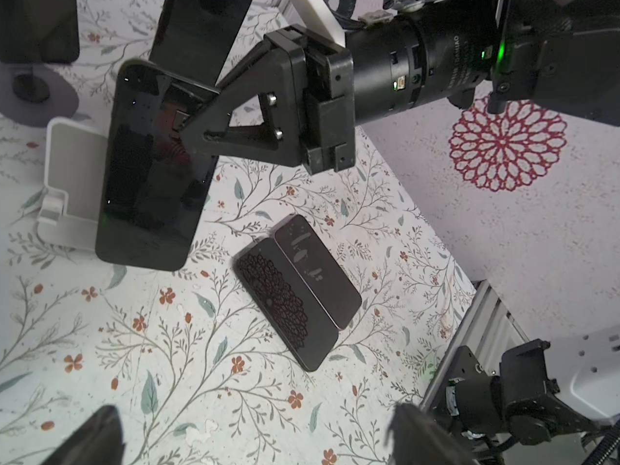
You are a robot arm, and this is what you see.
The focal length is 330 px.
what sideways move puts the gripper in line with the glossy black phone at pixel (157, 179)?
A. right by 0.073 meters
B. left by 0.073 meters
B
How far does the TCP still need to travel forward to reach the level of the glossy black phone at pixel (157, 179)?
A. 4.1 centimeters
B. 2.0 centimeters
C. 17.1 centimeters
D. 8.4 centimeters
C
